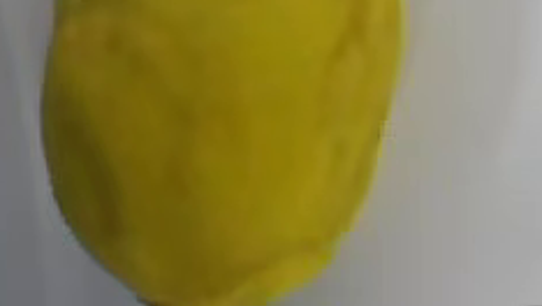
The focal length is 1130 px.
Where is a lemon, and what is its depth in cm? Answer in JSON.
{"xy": [223, 66], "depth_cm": 14.0}
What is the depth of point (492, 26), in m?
0.173
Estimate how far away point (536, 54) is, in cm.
17.2
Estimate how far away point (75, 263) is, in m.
0.198
